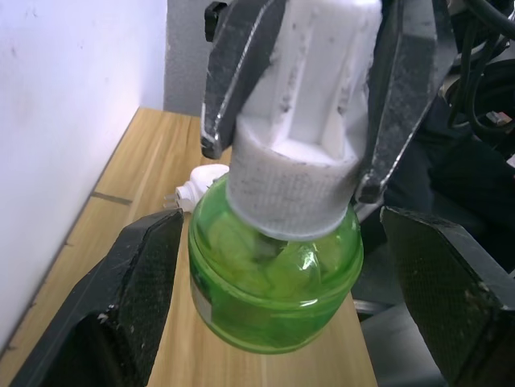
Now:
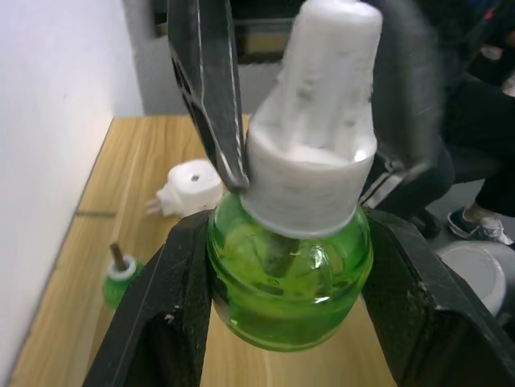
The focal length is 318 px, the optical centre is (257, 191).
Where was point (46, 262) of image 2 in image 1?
[58, 236]
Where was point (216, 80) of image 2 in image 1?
moved
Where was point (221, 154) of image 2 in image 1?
moved
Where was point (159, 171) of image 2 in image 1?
[178, 168]
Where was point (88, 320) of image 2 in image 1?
hidden
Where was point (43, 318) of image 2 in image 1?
[48, 291]
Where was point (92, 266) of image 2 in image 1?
[103, 248]
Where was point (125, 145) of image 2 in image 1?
[148, 136]
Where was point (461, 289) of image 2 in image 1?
on the gripper
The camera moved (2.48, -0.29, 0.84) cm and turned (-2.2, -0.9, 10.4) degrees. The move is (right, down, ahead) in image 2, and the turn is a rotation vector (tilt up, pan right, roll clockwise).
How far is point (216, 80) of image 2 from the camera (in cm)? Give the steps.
In image 1: it moved, so can't triangulate
Depth ≈ 6.5 cm
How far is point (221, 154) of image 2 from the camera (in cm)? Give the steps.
In image 1: it moved, so can't triangulate
Depth ≈ 6.5 cm
